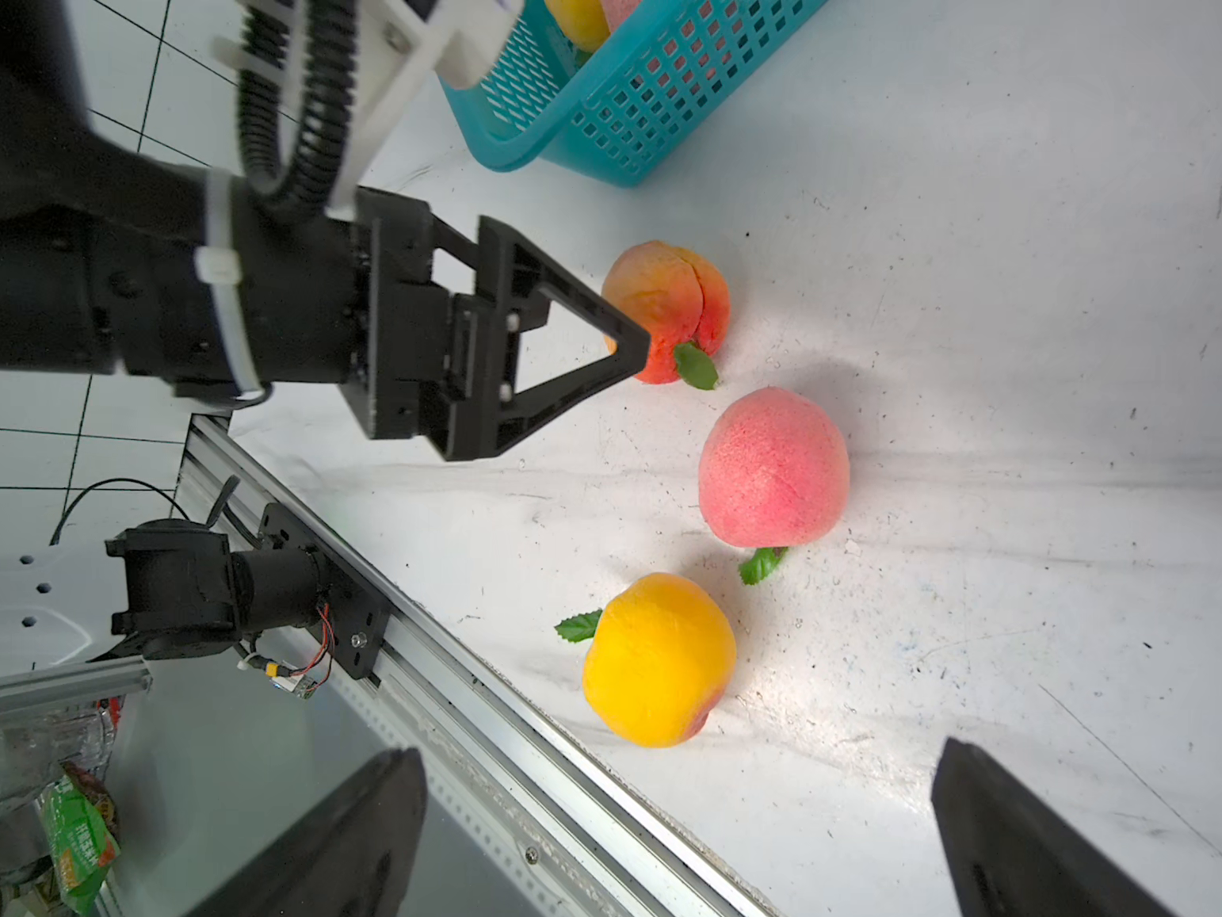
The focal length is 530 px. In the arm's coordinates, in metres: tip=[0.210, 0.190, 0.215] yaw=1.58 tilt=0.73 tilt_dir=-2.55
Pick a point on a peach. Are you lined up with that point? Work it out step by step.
Peach: pixel (777, 453)
Where the gripper would land if it went straight down: (848, 631)
Gap right in the picture ~ -0.017 m
Gap up in the picture ~ 0.076 m
Picture right, in the arm's axes = (cos(yaw), sin(yaw)) = (cos(1.58), sin(1.58)) = (-0.009, 1.000)
Picture up, in the arm's axes = (-sin(yaw), cos(yaw)) = (-1.000, -0.009)
Move = gap right * picture right + gap up * picture up = -0.017 * (-0.009, 1.000) + 0.076 * (-1.000, -0.009) = (-0.076, -0.018) m
Target = tip + move = (0.210, 0.190) + (-0.076, -0.018) = (0.134, 0.172) m
Distance to move = sqrt((-0.076)**2 + (-0.018)**2) = 0.078 m
Lined up (within 0.02 m)? 0.078 >= 0.02, so no
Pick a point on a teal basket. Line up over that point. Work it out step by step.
Teal basket: pixel (723, 34)
Where the gripper would land if it went straight down: (848, 631)
Gap right in the picture ~ -0.042 m
Gap up in the picture ~ 0.278 m
Picture right, in the arm's axes = (cos(yaw), sin(yaw)) = (cos(1.58), sin(1.58)) = (-0.009, 1.000)
Picture up, in the arm's axes = (-sin(yaw), cos(yaw)) = (-1.000, -0.009)
Move = gap right * picture right + gap up * picture up = -0.042 * (-0.009, 1.000) + 0.278 * (-1.000, -0.009) = (-0.278, -0.045) m
Target = tip + move = (0.210, 0.190) + (-0.278, -0.045) = (-0.068, 0.145) m
Distance to move = sqrt((-0.278)**2 + (-0.045)**2) = 0.282 m
Lined up before the move (within 0.02 m)? 0.282 >= 0.02, so no
